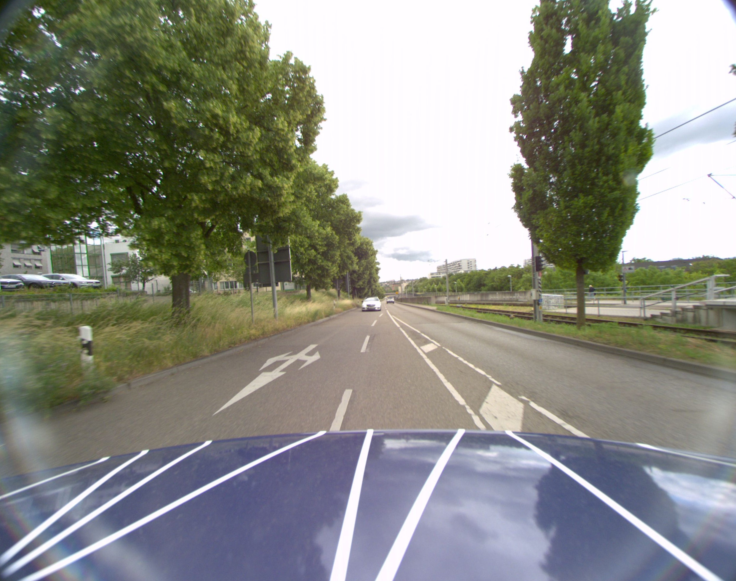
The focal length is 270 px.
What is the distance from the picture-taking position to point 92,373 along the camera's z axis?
4.47 m

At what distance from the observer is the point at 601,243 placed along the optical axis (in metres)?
8.06

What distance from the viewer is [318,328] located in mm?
14298

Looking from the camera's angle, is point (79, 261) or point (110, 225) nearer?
point (110, 225)

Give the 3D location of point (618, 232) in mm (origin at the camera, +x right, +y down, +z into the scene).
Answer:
(7362, -1682, 7861)

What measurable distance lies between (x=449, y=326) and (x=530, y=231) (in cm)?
524

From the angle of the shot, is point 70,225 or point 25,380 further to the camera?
point 70,225

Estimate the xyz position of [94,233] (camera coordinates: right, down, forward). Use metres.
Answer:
(-6.45, -1.33, 6.46)

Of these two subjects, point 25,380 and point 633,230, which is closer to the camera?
point 25,380

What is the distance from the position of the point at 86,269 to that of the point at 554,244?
212ft

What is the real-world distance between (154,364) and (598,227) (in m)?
12.0

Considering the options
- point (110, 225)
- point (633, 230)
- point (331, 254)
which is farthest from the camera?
point (331, 254)

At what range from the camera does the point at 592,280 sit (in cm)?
3373

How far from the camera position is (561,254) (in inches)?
339

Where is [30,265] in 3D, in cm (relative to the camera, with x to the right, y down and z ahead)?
(-6940, -495, 5631)

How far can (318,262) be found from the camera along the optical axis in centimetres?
2034

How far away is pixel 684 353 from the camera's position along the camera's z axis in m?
5.47

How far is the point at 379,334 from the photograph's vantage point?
11.2 m

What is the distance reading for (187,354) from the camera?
6.94 metres

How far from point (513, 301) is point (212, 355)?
35421 millimetres

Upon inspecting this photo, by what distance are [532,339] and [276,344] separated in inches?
342

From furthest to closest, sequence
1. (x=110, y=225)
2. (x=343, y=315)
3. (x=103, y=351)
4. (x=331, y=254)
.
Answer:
(x=343, y=315)
(x=331, y=254)
(x=110, y=225)
(x=103, y=351)

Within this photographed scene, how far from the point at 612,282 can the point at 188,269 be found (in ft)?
152
